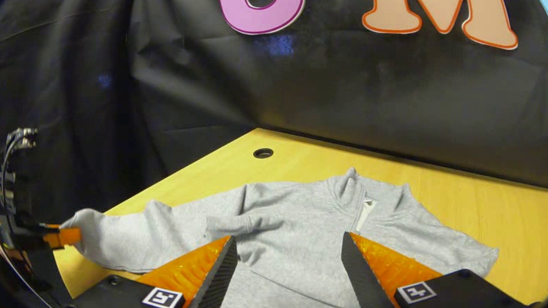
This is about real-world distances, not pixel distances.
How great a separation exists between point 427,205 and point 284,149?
40.2 cm

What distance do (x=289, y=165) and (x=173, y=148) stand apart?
1.581ft

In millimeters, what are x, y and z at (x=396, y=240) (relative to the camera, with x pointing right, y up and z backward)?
(177, -147, -271)

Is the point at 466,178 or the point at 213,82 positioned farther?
the point at 213,82

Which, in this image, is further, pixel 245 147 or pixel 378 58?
pixel 245 147

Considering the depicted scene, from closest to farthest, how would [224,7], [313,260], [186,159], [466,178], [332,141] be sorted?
[313,260] → [466,178] → [224,7] → [332,141] → [186,159]

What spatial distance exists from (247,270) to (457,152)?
1.701 feet

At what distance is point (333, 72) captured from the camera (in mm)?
467

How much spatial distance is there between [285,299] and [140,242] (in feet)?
0.86

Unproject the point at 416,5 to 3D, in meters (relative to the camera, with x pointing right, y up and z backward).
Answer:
(0.282, 0.338, -0.280)

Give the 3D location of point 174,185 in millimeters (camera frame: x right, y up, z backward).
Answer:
(-245, -88, -506)

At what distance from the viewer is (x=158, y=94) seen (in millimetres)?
672

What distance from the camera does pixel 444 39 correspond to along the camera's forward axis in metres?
0.29

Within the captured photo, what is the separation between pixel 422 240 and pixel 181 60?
0.77 metres

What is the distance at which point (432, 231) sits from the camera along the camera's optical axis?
0.840 feet

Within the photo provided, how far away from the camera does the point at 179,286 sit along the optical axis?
3.16 inches

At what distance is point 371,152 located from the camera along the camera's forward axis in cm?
54.6

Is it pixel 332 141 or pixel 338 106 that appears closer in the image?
pixel 338 106

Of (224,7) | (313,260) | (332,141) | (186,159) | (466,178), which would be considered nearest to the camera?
(313,260)

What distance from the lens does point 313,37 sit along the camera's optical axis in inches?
17.10

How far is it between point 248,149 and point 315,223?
358 mm

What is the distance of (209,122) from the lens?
2.305 ft

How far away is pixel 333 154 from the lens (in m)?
0.56
